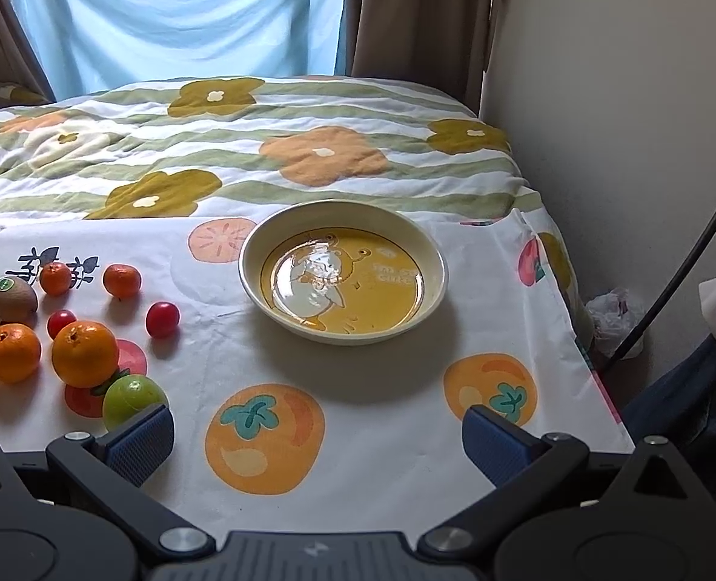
Depth ordering question: the spot at [427, 19] in front of the spot at [5, 311] relative to the camera?
A: Yes B: No
Answer: B: No
Please give distance of the spot at [645, 452] from the white cloth seen at [369, 414].
A: 28.9 centimeters B: 18.0 centimeters
Answer: A: 28.9 centimeters
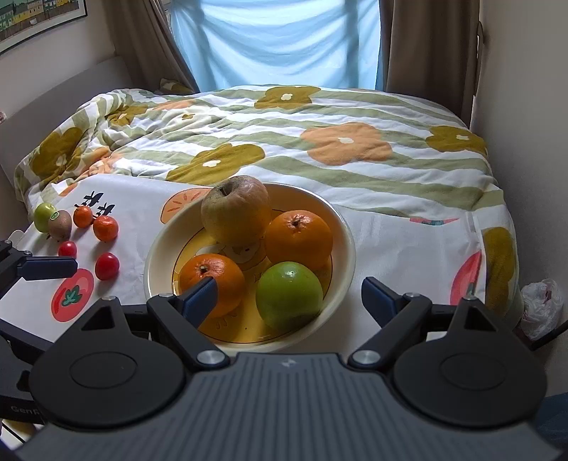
Depth ordering question: the spot at [485, 233] in front of the green apple seen at [289, 294] relative to the camera?
A: No B: Yes
Answer: A: No
Please give distance of the green apple seen at [289, 294] from the spot at [100, 222].
A: 14.1 centimeters B: 29.0 centimeters
Answer: B: 29.0 centimeters
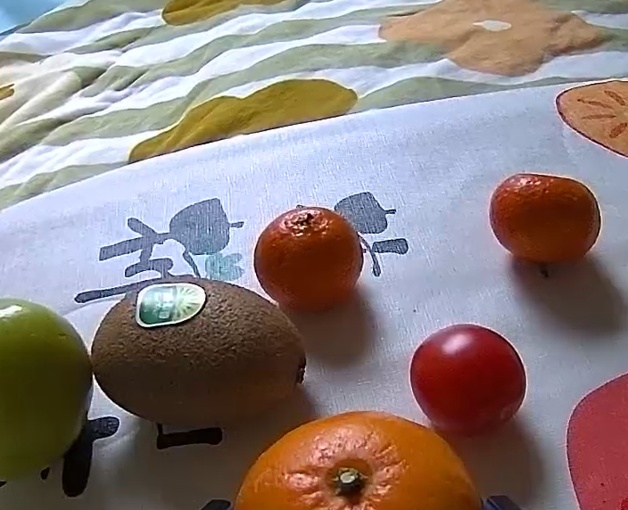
Depth ordering question: the fruit-print cloth seen at [461, 165] in front of the kiwi seen at [198, 352] relative to the camera?
A: Yes B: No
Answer: B: No
Please give distance of the spot at [108, 457] from the fruit-print cloth seen at [461, 165].
A: 11.8 centimeters B: 7.3 centimeters C: 30.4 centimeters D: 18.9 centimeters
Answer: D: 18.9 centimeters
